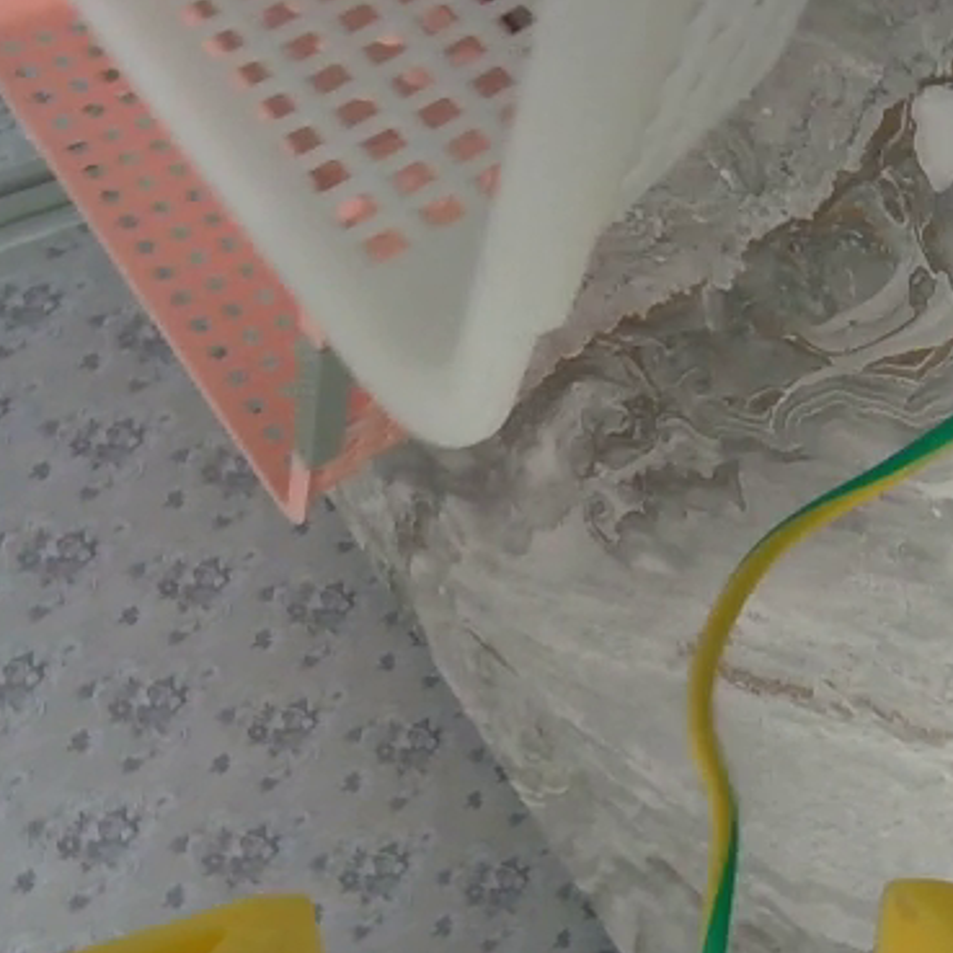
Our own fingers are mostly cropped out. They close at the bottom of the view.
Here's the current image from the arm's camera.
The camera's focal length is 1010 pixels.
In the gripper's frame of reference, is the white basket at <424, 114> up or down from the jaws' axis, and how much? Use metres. Move the gripper 0.065 metres up.
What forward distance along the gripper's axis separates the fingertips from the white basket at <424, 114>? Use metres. 0.165 metres along the approach axis.
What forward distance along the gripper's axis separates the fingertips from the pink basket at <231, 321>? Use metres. 0.368 metres along the approach axis.
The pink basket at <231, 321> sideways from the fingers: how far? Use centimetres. It comes to 15.4 centimetres left.
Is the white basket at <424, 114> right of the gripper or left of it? Left, that's it.
